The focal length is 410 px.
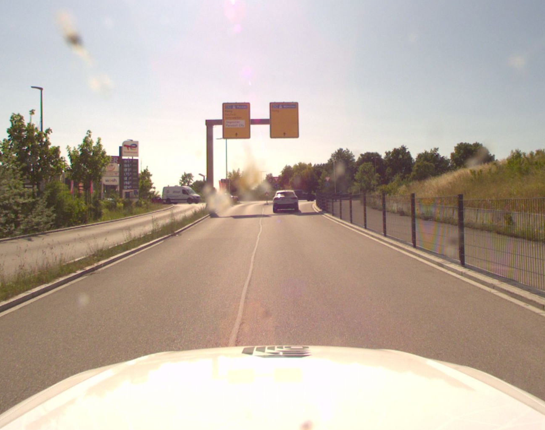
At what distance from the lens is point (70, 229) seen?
59.0ft

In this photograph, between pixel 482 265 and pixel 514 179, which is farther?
pixel 514 179

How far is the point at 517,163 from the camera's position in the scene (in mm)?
25966

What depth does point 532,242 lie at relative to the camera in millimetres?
12036

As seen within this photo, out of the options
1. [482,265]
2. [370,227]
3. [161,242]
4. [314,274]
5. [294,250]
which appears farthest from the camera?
[370,227]

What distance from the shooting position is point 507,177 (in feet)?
85.7

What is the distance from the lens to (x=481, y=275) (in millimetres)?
6826

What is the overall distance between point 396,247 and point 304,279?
14.7ft

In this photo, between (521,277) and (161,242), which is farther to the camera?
(161,242)

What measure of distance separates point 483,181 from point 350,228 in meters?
16.5

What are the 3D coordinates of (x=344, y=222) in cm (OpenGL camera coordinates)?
(320, -30, -1847)

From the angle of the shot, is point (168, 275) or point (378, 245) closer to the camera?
point (168, 275)

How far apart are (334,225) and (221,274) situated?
1070 cm

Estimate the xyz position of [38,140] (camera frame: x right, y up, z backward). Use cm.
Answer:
(-1081, 341, -1863)

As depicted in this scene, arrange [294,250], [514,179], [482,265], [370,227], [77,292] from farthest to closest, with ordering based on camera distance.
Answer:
[514,179] → [370,227] → [294,250] → [482,265] → [77,292]

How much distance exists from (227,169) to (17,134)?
107ft

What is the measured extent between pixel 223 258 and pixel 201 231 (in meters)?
7.75

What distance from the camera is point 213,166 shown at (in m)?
33.8

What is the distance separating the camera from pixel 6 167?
1528 cm

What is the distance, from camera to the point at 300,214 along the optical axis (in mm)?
26005

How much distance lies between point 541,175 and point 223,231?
17930 mm

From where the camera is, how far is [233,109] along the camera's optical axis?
3347cm

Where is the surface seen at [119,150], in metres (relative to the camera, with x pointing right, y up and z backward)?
(-13.22, 5.55, -35.04)
